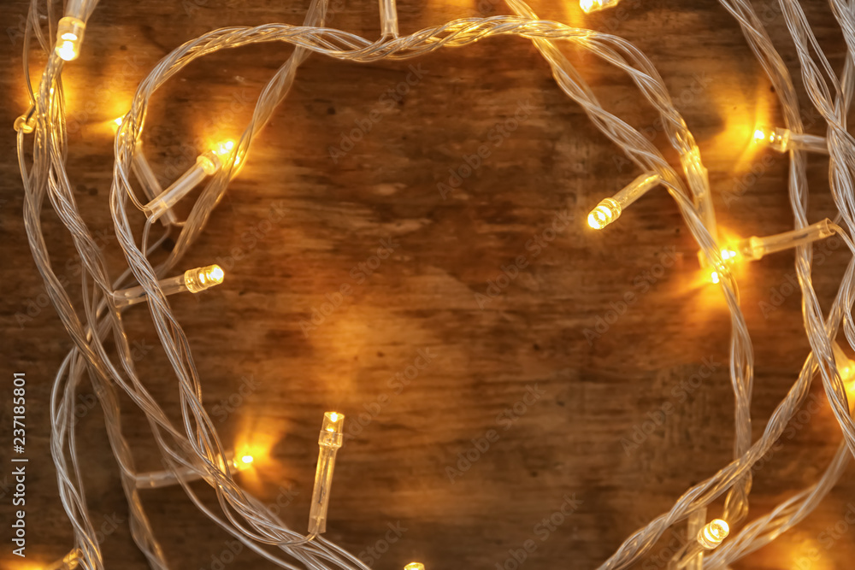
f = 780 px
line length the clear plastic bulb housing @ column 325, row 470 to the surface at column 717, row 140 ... 11.9 centimetres.
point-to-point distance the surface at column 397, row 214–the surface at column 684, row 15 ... 8.3 centimetres.
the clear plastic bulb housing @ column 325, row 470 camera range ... 16.7 centimetres.
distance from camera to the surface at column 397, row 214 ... 18.1 centimetres.
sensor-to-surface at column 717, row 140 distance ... 18.5 centimetres.
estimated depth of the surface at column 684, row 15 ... 18.4 centimetres.
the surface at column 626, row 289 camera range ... 18.2 centimetres.
